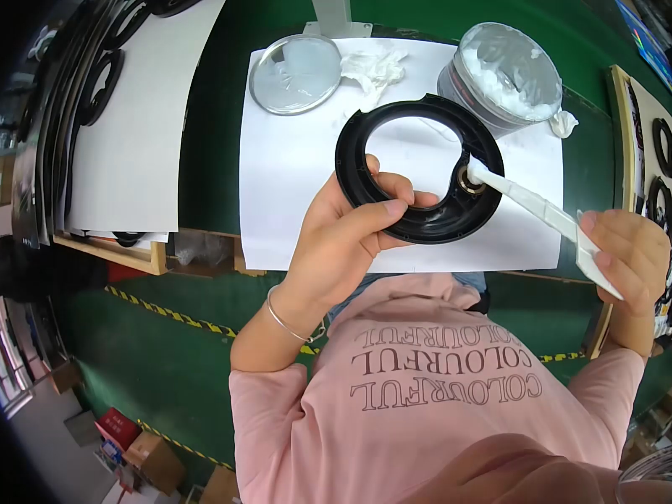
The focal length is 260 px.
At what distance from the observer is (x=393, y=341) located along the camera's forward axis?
233mm

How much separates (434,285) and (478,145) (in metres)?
0.251

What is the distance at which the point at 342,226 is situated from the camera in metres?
0.169

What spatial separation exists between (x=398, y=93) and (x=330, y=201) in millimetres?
207

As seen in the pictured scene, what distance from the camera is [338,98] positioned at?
29.1 cm

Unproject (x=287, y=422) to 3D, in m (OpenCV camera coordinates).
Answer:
(-0.050, 0.157, 0.200)

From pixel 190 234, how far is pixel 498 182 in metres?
0.978

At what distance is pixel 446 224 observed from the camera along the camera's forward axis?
171mm

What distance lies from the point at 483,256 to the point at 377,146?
0.203m

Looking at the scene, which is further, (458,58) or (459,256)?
(459,256)

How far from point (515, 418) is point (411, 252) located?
24.0 cm

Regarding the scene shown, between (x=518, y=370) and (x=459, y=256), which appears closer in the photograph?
(x=518, y=370)

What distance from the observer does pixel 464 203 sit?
17.3cm

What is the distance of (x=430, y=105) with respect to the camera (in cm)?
18.3

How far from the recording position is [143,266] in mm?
328

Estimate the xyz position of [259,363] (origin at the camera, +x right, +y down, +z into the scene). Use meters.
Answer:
(-0.094, 0.131, 0.279)

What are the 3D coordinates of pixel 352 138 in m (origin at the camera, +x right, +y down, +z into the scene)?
(0.011, -0.089, 0.189)

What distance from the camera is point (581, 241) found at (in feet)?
0.368

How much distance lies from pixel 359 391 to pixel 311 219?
0.487 ft

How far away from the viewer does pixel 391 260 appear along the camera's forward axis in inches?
13.06
